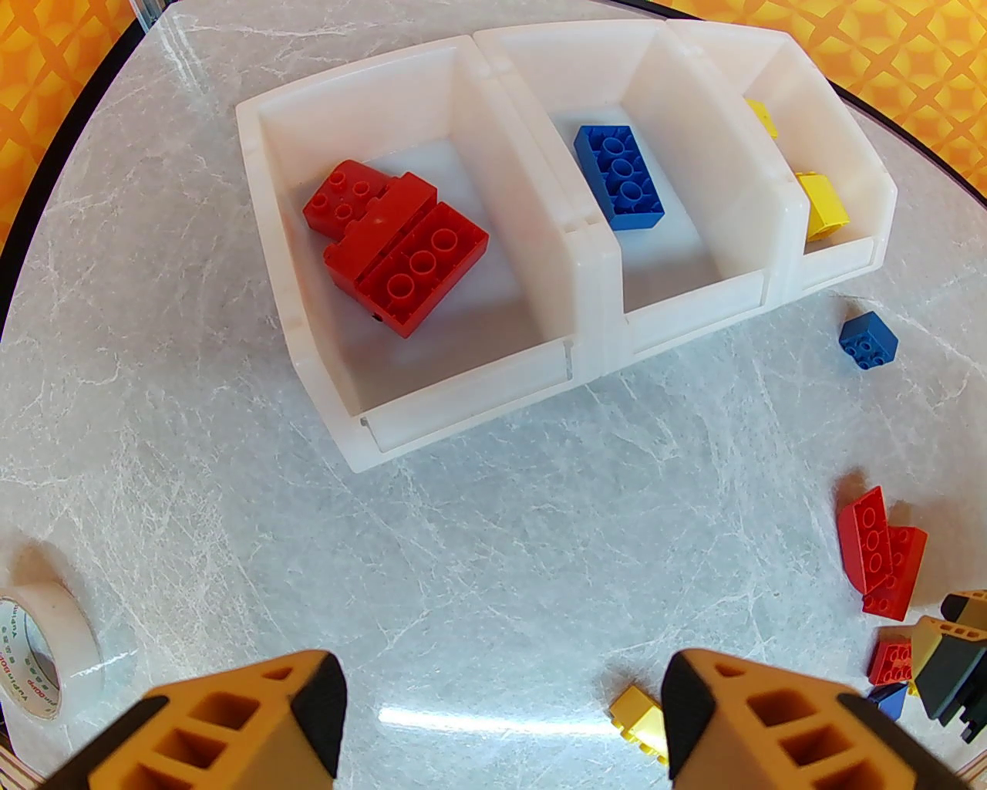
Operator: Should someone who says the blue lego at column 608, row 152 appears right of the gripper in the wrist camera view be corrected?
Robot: no
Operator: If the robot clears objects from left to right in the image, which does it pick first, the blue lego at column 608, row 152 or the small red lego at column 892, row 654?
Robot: the blue lego
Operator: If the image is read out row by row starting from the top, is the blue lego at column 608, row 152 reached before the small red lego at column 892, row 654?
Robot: yes
